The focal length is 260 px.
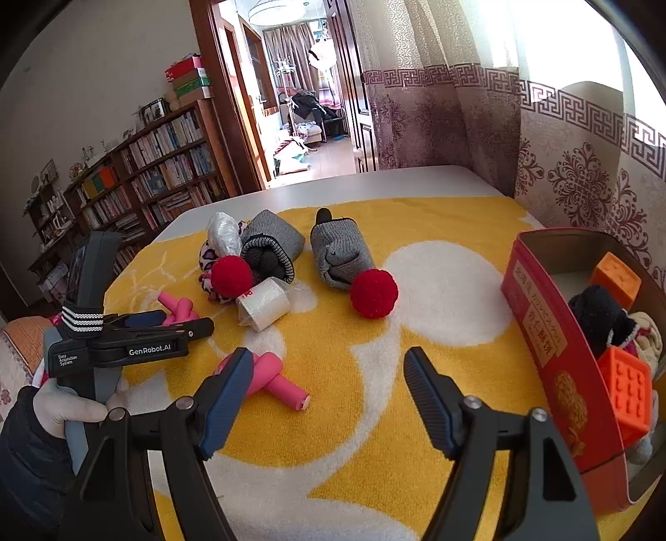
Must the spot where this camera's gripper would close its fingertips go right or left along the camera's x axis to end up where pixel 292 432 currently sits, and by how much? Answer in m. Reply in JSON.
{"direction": "left", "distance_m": 0.025}

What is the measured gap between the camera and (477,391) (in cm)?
14.5

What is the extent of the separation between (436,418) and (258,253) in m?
0.209

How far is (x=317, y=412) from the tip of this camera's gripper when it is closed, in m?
0.063

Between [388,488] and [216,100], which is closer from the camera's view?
[388,488]

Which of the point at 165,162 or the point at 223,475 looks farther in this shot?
the point at 165,162

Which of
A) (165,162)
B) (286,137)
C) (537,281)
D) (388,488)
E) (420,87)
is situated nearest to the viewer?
(388,488)

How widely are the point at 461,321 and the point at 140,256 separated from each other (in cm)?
59.8

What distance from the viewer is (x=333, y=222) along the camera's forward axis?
0.280 metres

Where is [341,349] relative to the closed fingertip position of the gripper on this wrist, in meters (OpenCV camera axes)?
(0.010, 0.016, 0.072)

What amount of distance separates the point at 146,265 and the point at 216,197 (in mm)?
1374

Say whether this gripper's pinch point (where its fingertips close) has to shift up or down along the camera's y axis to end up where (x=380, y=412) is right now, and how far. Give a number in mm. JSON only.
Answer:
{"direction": "down", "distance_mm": 49}

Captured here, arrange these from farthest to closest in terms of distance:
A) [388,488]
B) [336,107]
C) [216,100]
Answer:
[336,107]
[216,100]
[388,488]

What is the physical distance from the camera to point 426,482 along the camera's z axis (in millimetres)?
109

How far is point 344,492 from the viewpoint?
11.5cm

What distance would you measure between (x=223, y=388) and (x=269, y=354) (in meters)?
0.099

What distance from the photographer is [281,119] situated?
3.647 m

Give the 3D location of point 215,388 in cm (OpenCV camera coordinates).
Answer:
(-4.1, 3.8, 8.1)

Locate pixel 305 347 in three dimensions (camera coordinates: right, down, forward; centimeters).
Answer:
(-1.9, 5.3, 21.0)

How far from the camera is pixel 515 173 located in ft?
1.223

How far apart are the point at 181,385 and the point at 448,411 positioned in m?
0.222

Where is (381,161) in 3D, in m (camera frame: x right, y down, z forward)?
(0.185, -0.424, 0.796)

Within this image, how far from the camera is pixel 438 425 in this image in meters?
0.070

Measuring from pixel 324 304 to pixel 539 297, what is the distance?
192 mm

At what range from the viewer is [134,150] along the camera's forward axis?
4.081ft

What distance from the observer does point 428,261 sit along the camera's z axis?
10.42 inches

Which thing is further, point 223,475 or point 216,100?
point 216,100
